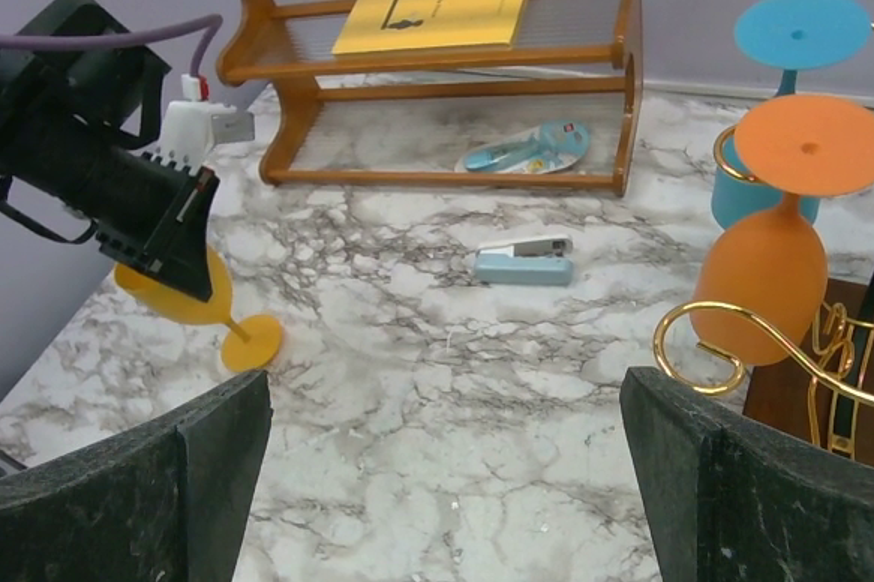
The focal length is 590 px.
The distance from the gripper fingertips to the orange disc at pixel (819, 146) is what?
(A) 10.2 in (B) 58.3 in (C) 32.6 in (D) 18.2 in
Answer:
(A) 10.2 in
